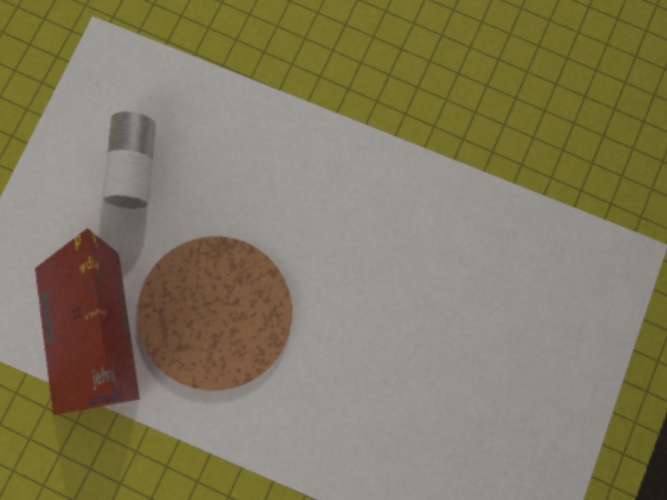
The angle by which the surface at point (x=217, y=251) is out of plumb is 90°.
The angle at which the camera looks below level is 76°.
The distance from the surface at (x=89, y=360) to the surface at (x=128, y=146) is 122 mm.
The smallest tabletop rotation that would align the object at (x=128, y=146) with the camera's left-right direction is 88°.
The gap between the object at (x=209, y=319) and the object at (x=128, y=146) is 29 mm.
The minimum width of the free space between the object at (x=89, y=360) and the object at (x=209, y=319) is 6 mm.
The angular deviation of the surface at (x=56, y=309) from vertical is 41°.
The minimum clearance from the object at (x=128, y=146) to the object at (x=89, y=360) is 27 mm.
